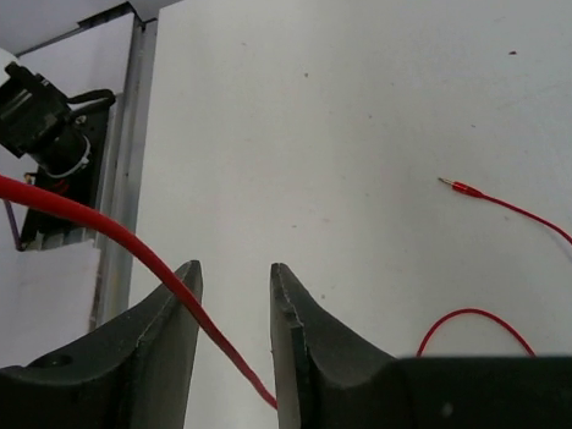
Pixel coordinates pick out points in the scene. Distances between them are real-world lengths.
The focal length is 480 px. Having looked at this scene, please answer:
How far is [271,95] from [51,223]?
297 mm

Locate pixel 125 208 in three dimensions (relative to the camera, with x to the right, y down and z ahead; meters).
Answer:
(-0.186, -0.007, 0.543)

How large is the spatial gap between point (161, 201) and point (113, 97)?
0.20 metres

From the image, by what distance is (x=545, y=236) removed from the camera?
37.9 cm

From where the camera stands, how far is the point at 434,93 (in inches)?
19.15

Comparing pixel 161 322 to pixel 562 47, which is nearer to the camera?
pixel 161 322

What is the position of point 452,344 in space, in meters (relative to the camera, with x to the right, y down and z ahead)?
(0.121, 0.095, 0.355)

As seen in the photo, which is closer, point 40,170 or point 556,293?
point 556,293

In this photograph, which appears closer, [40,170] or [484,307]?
[484,307]

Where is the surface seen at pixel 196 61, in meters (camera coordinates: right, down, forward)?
(-0.121, -0.204, 0.635)

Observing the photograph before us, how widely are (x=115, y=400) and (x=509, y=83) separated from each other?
493 mm

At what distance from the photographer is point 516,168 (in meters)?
0.42

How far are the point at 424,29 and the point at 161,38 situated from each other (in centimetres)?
36.9

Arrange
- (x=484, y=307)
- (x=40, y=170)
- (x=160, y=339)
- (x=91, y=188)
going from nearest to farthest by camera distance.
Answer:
(x=160, y=339)
(x=484, y=307)
(x=91, y=188)
(x=40, y=170)

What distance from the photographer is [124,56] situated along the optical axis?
690 mm

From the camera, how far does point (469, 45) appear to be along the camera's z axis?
0.51 meters

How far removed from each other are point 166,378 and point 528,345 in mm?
323

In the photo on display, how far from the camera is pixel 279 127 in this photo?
20.65 inches

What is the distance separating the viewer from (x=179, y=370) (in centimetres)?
10.5

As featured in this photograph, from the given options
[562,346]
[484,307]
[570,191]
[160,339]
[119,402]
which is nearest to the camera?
[119,402]

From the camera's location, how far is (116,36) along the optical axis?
0.73m

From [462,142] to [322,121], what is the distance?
0.14 metres

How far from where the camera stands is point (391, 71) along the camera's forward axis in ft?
1.71
